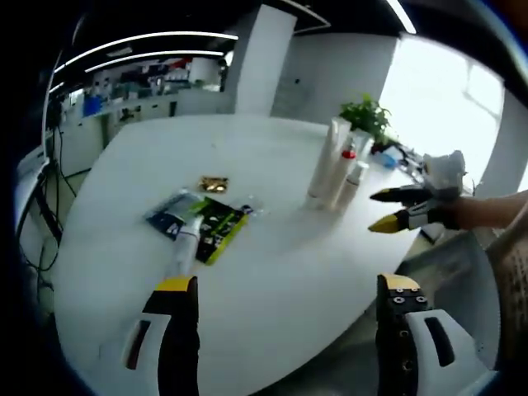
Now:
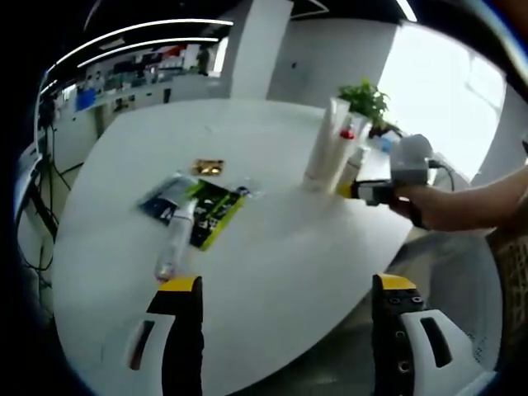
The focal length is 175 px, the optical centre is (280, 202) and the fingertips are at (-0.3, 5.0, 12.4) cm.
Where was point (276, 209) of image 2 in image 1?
[279, 228]
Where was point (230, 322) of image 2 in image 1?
[232, 333]
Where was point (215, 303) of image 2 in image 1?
[219, 314]
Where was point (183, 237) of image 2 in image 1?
[189, 252]
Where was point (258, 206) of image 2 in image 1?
[262, 224]
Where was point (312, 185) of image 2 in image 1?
[314, 203]
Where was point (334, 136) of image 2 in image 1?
[336, 156]
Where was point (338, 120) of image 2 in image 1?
[340, 140]
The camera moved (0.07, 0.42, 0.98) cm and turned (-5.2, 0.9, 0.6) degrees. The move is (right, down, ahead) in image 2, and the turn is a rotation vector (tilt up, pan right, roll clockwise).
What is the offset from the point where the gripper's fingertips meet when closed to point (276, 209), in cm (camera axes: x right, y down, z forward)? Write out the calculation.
In image 1: (279, 228)
Lens distortion: small
With the camera's turn undone = (279, 228) rotated by (5.2, -0.9, -0.6) degrees = (276, 212)
Parallax in y = 212 - 209 = 3 px, too small to triangulate
Estimated depth ≈ 28.8 cm
Right of the camera = (x - centre x) · depth / focal length = (276 - 280) · 28.8 / 175 = -0.7 cm
Down from the camera = (y - centre y) · depth / focal length = (209 - 202) · 28.8 / 175 = 1.2 cm
From the fingertips = (right, down, depth) - fingertips = (-0.7, 1.2, 28.8) - (-0.3, 5.0, 12.4) = (-0.4, -3.8, 16.4) cm
Between the fingers? no
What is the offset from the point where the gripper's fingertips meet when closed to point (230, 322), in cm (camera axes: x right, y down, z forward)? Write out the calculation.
In image 1: (232, 333)
Lens distortion: too large to triangulate
Estimated depth ≈ 14.4 cm
Right of the camera ≈ -5.2 cm
Down from the camera ≈ 12.4 cm
From the fingertips = (right, down, depth) - fingertips = (-5.2, 12.4, 14.4) - (-0.3, 5.0, 12.4) = (-4.9, 7.4, 2.0) cm
Between the fingers? no
